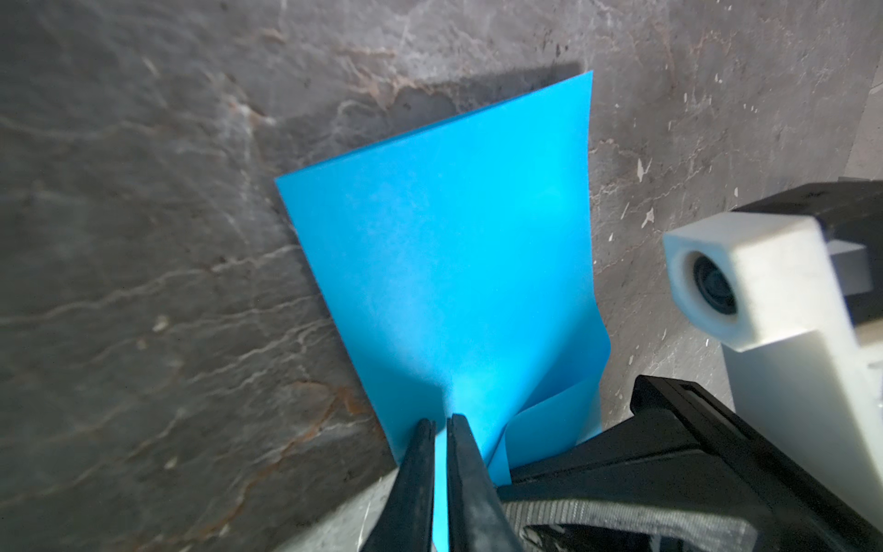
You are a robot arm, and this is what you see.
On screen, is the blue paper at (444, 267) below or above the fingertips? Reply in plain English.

In the picture, the blue paper at (444, 267) is above the fingertips.

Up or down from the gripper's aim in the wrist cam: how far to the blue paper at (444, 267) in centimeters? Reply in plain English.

In the gripper frame, the vertical correction needed to align with the blue paper at (444, 267) is 4.8 cm up.

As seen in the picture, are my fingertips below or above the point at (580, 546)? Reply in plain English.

In the picture, the fingertips are above the point at (580, 546).

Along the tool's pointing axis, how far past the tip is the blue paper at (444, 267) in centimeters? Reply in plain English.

The fingertips would draw even with the blue paper at (444, 267) after a forward move of 1.4 cm.

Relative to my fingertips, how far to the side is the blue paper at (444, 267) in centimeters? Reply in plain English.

The side offset from the fingertips to the blue paper at (444, 267) works out to 0.2 cm right.

